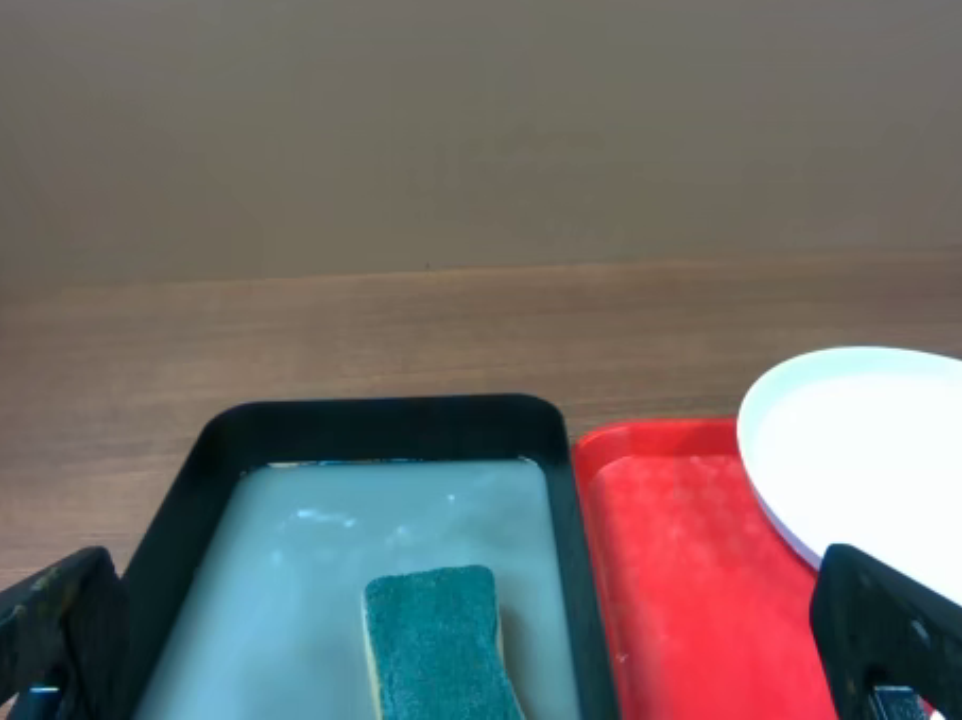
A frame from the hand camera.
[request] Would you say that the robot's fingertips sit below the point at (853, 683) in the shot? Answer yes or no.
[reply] no
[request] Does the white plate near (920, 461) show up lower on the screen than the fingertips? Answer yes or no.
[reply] no
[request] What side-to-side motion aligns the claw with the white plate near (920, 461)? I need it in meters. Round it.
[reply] 0.24 right
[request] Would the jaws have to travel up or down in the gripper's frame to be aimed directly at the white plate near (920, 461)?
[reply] down
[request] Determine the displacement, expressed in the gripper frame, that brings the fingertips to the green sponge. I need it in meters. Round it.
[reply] 0.01 left; 0.14 down; 0.11 forward
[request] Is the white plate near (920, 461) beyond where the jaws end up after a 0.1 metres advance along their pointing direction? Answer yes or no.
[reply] yes
